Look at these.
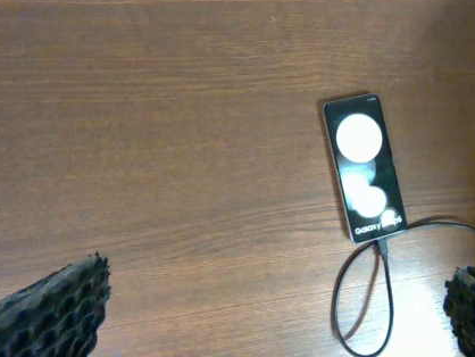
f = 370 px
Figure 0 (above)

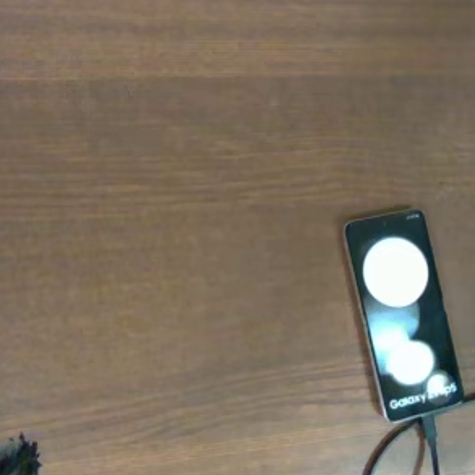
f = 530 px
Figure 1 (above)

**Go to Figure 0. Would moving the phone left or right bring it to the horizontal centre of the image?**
left

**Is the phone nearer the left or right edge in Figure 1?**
right

